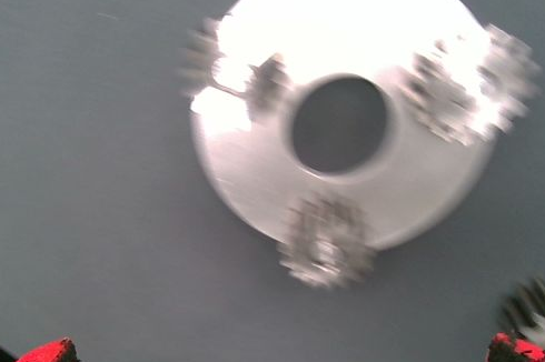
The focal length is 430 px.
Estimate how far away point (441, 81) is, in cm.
16.4
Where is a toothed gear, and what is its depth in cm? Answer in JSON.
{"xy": [325, 251], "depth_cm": 20.8}
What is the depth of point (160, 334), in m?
0.303
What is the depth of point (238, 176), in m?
0.219
